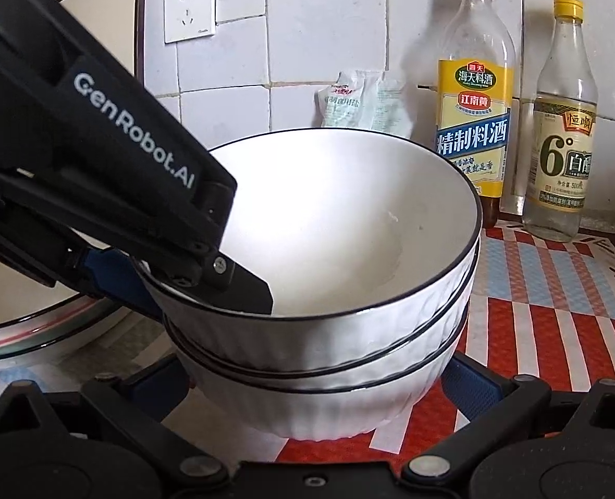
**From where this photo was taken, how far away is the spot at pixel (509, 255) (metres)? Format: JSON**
{"value_m": 0.301}

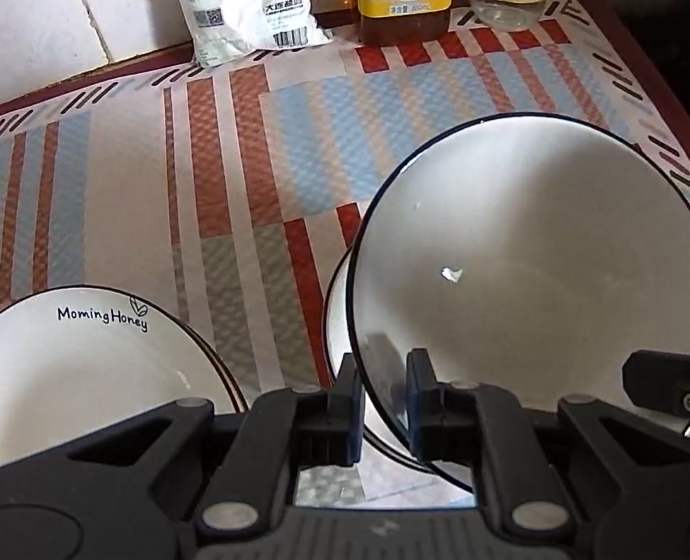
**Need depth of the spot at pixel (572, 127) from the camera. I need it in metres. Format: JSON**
{"value_m": 0.148}

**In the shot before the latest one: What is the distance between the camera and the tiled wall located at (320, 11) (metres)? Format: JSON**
{"value_m": 0.394}

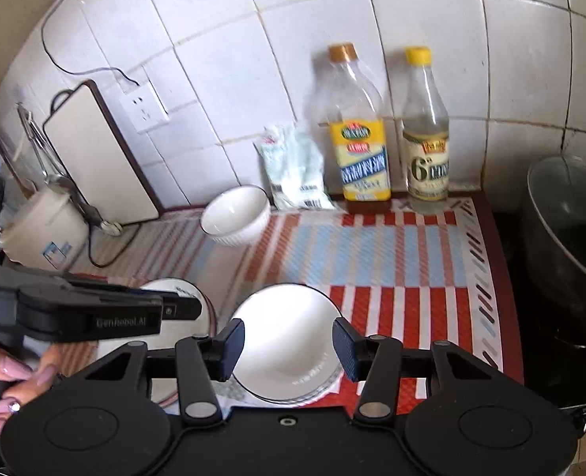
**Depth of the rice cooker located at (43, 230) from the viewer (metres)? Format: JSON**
{"value_m": 0.549}

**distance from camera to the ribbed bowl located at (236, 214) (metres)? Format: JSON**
{"value_m": 0.507}

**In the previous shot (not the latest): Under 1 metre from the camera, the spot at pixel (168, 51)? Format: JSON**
{"value": true}

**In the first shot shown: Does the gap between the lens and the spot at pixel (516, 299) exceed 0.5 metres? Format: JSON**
{"value": false}

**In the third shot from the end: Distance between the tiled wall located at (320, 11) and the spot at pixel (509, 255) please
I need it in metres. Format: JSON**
{"value_m": 0.337}

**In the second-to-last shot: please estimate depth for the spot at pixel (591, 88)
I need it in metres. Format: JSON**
{"value_m": 0.363}

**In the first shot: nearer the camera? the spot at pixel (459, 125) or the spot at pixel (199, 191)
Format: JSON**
{"value": "spot at pixel (199, 191)"}

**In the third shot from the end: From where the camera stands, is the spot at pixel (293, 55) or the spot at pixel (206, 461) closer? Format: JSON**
{"value": "spot at pixel (206, 461)"}

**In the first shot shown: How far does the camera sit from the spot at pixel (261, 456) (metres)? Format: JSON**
{"value_m": 0.141}

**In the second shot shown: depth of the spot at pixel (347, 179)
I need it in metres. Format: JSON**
{"value_m": 0.338}

